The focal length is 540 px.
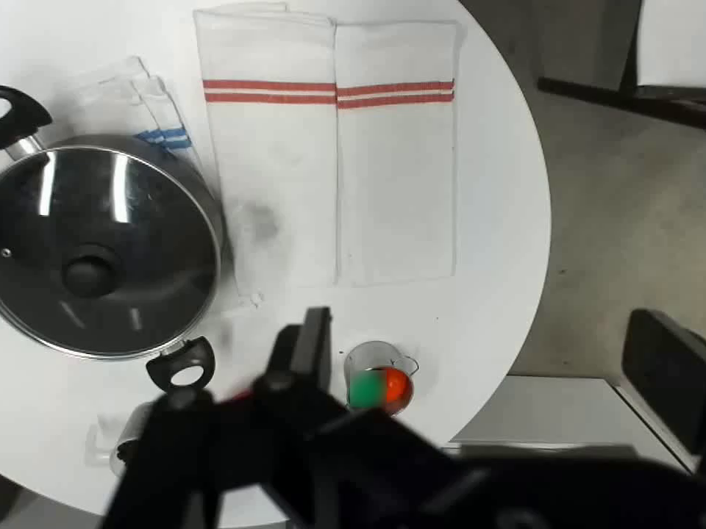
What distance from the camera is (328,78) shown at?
62.7 centimetres

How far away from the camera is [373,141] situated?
0.66 metres

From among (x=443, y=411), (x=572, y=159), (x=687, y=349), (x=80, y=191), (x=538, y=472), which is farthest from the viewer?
(x=572, y=159)

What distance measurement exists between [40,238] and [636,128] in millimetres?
1368

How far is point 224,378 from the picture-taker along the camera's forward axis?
0.78m

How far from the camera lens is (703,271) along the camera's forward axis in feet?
5.14

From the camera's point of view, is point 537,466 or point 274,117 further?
point 274,117

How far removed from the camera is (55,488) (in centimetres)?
82.3

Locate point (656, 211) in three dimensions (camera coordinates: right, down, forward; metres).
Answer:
(0.846, -0.149, 1.473)

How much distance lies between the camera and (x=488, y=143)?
2.230 ft

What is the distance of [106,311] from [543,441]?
43.13 inches

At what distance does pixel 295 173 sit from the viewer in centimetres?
66.9

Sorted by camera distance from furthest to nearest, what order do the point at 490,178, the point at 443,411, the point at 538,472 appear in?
the point at 443,411 → the point at 490,178 → the point at 538,472

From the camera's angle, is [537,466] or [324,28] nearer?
[537,466]

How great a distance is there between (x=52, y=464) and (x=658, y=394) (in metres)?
0.88

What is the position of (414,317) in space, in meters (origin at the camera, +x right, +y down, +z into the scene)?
(0.088, 0.076, 0.770)

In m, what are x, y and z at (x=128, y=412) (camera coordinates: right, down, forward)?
(-0.320, 0.212, 0.785)

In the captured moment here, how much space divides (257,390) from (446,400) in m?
0.76

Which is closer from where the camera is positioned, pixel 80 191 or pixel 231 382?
pixel 80 191

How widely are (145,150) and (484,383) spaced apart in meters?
0.58

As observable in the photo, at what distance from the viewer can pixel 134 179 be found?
0.55 metres

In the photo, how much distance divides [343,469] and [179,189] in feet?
1.68

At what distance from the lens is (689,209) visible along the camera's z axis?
148.2cm
